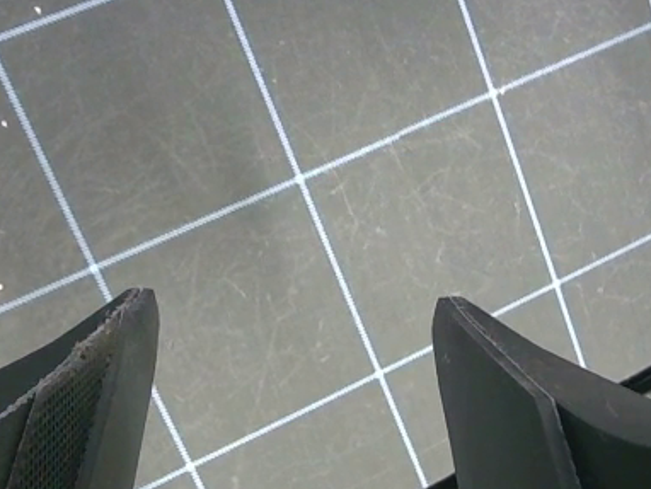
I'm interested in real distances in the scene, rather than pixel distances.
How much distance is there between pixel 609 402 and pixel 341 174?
251mm

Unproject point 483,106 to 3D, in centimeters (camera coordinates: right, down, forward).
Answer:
(8.0, -7.0, 34.1)

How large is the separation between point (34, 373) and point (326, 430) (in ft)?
0.866

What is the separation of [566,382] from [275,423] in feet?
0.862

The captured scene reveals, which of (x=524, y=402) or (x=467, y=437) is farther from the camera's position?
(x=467, y=437)

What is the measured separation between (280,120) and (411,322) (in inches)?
4.85

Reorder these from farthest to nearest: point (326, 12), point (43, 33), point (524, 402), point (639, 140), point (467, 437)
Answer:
point (639, 140)
point (326, 12)
point (43, 33)
point (467, 437)
point (524, 402)

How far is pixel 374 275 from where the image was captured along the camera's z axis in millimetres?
339

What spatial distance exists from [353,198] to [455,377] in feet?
0.679

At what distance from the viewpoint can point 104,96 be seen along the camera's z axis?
296mm

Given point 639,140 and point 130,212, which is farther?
point 639,140

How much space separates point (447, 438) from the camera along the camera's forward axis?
0.363m

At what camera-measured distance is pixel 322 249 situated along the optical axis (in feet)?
1.085

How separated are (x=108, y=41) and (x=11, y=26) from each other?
0.041 metres

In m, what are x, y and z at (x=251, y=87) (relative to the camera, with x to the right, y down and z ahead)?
(-0.035, -0.073, 0.311)

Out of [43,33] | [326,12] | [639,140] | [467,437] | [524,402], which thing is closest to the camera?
[524,402]

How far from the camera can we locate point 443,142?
0.338m

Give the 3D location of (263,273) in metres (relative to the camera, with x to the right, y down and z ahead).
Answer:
(-0.030, 0.014, 0.325)

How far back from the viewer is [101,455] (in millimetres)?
108

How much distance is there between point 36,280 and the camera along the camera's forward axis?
30.0cm

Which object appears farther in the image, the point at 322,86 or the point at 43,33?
the point at 322,86

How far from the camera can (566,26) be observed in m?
0.346

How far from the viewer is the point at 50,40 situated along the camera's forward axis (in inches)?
11.30
